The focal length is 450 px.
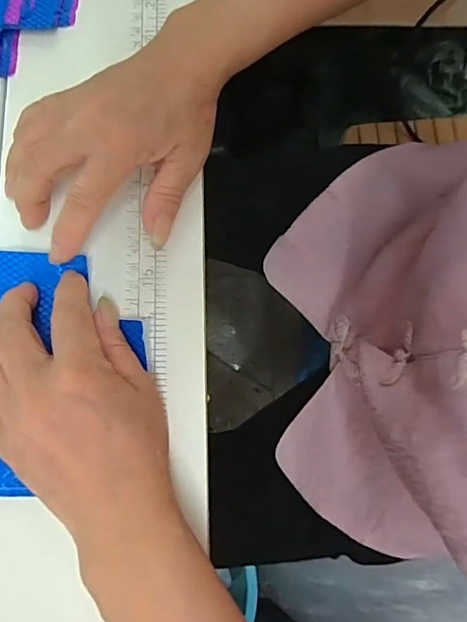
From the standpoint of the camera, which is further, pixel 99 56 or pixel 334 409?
pixel 334 409

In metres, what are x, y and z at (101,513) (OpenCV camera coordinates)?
(-0.058, 0.083, 0.201)

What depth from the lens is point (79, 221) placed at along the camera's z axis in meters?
0.225

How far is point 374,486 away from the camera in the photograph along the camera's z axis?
418mm

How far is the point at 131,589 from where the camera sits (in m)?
0.197

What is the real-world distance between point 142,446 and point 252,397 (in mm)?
709

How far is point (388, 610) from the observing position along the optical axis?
0.671 metres

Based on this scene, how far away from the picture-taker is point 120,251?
254 millimetres

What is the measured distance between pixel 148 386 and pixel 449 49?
2.561 feet

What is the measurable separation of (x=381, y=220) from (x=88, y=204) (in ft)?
0.943

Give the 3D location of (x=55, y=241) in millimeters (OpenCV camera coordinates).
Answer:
(-95, -38, 230)

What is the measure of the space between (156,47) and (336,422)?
340 mm

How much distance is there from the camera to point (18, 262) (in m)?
0.245

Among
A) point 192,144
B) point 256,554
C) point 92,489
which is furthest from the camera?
point 256,554

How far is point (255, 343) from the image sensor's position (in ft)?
3.222

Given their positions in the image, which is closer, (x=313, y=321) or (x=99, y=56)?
(x=99, y=56)

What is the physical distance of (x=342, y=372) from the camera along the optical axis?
42.9cm

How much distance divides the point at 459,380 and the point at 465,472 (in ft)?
0.144

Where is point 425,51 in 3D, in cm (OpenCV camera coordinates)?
(30.5, -42.5, 71.0)

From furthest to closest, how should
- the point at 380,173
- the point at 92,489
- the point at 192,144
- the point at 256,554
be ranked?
the point at 256,554 → the point at 380,173 → the point at 192,144 → the point at 92,489

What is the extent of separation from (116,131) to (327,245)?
0.858 feet

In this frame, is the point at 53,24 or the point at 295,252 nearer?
the point at 53,24

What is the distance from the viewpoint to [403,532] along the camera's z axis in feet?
1.366
